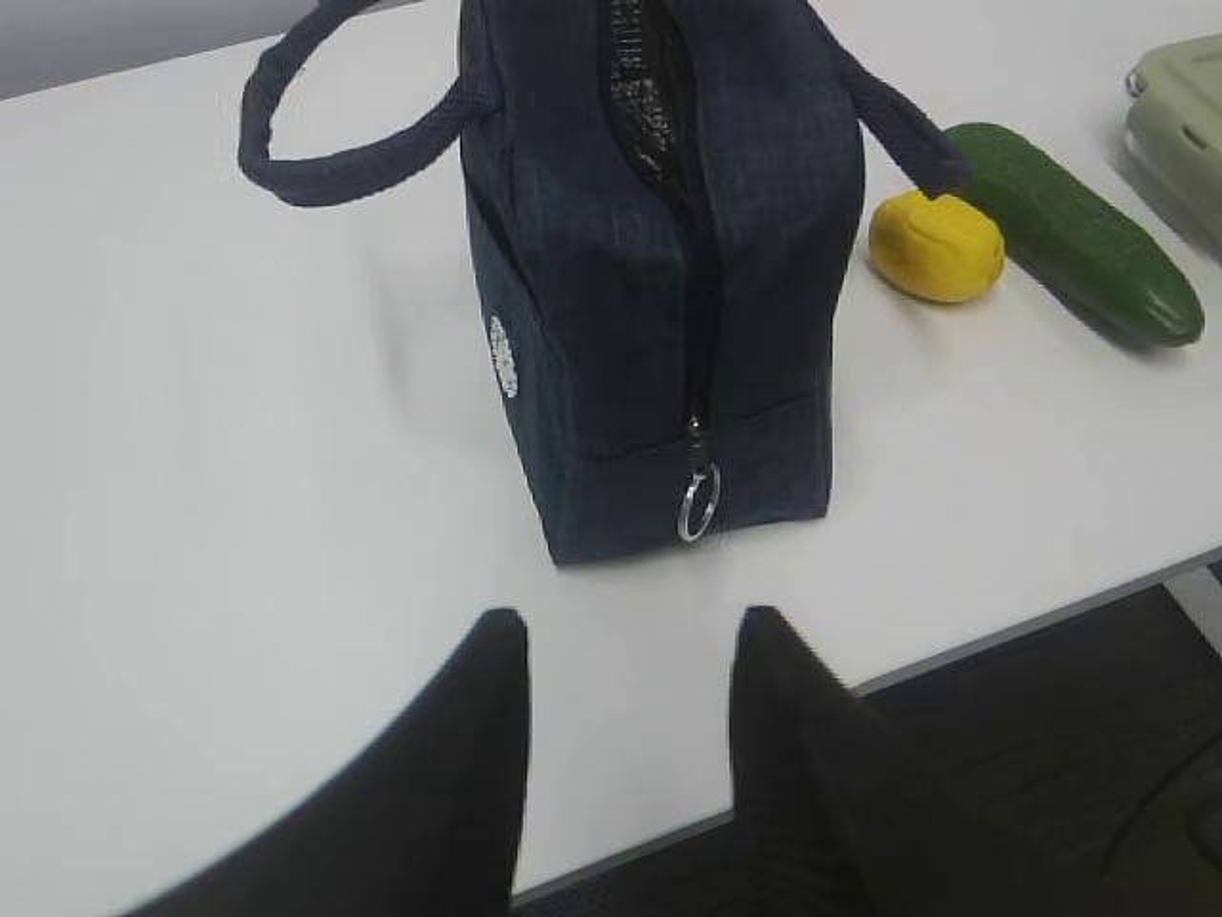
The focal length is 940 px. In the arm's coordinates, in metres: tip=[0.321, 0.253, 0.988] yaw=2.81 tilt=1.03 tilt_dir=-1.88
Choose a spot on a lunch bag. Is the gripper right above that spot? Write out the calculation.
Lunch bag: at (652, 287)
Where the gripper would land: below the picture
Offset right in the picture ≈ 0.005 m
Offset up in the picture ≈ 0.138 m
Picture right, in the arm's axes = (cos(yaw), sin(yaw)) = (cos(2.81), sin(2.81)) = (-0.946, 0.326)
Picture up, in the arm's axes = (-sin(yaw), cos(yaw)) = (-0.326, -0.946)
Move = offset right × picture right + offset up × picture up = 0.005 × (-0.946, 0.326) + 0.138 × (-0.326, -0.946) = (-0.050, -0.129) m
Goal = tip + move = (0.321, 0.253) + (-0.050, -0.129) = (0.271, 0.124) m
Length of the move = √((-0.050)² + (-0.129)²) = 0.138 m
Lined up (within 0.02 m)? 0.138 ≥ 0.02, so no
